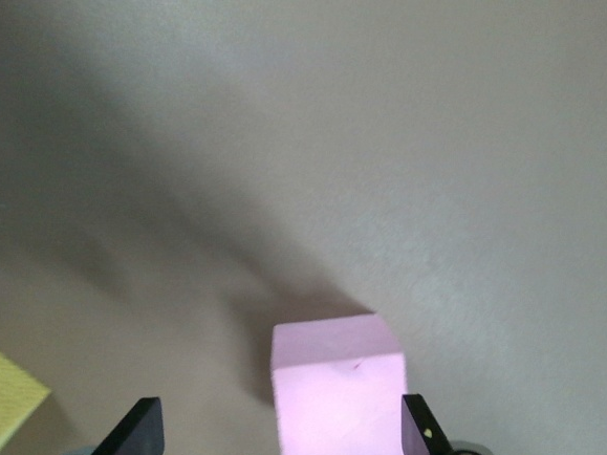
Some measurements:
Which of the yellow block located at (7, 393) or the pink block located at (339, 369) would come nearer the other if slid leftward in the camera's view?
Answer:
the pink block
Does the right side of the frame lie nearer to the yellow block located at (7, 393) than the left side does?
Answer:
no
